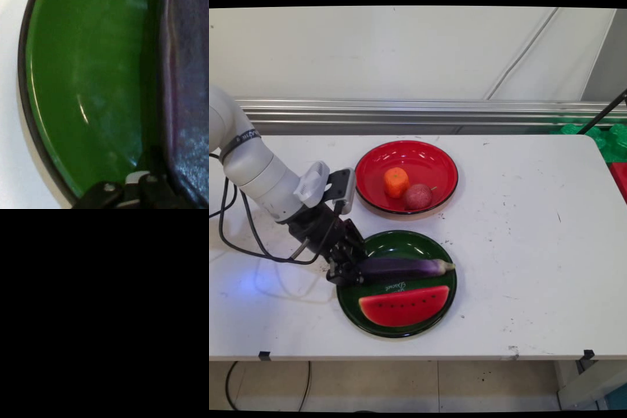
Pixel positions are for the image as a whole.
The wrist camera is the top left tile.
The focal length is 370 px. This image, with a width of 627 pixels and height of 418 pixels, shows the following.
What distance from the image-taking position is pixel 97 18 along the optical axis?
228 mm

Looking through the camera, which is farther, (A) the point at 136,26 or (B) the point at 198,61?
(A) the point at 136,26

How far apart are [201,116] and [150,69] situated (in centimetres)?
6.6

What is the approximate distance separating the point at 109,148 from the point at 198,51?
7.3 centimetres

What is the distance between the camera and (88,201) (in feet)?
0.412

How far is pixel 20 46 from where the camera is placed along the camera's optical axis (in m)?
0.205

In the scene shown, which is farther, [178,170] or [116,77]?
[116,77]

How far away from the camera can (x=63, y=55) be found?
215 mm

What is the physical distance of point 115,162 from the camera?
8.05 inches

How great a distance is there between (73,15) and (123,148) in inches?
3.29

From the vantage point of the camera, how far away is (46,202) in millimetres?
202

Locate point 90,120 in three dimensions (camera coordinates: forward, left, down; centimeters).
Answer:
(21.1, 0.8, 0.9)

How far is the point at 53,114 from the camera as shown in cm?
19.9

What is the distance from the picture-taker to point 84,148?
0.202m

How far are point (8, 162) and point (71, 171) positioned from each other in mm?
41

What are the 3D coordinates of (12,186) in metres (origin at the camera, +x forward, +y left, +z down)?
(0.203, 0.049, 0.044)

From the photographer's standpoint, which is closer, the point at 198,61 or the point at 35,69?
the point at 198,61
